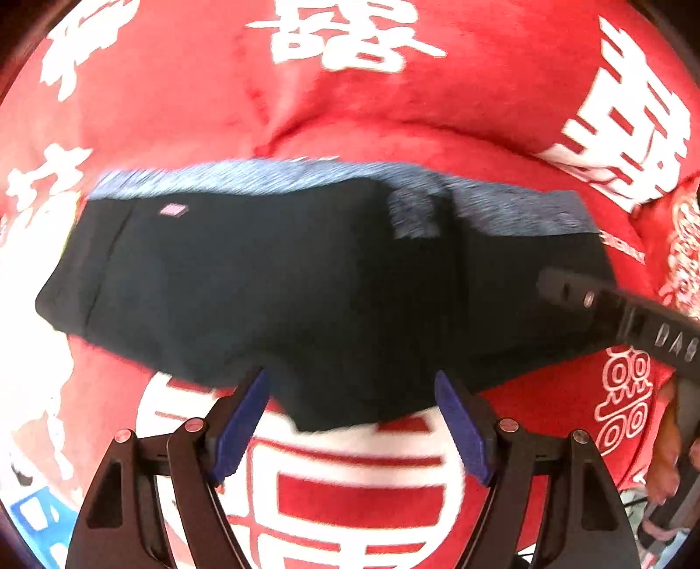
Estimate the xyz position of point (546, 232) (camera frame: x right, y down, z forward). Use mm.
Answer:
(172, -58, 190)

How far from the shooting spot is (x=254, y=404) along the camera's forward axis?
9.6 cm

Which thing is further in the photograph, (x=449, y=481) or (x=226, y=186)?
(x=226, y=186)

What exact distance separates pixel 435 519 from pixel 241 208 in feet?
0.974

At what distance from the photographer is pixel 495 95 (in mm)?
185

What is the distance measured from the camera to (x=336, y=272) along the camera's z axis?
0.182 meters

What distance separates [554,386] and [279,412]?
0.766 ft

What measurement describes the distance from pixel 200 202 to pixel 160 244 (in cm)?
5.0

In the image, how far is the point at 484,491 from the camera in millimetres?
157

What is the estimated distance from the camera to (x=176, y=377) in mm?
164

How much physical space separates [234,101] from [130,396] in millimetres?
305

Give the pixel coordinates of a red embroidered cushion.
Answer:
[683, 245]

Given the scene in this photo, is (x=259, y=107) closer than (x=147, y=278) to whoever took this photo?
No

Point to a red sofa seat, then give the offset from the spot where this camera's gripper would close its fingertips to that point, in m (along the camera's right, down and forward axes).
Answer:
(359, 495), offset (0.005, 0.106, 0.026)

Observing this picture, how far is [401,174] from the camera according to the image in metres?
0.206

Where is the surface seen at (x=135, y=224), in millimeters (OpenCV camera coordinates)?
(-199, -68, 183)

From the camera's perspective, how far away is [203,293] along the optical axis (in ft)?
0.595

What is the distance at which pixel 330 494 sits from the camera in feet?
0.514

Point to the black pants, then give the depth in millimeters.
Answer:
(306, 298), 175 millimeters

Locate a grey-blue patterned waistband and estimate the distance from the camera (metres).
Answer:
(503, 206), 0.203 metres
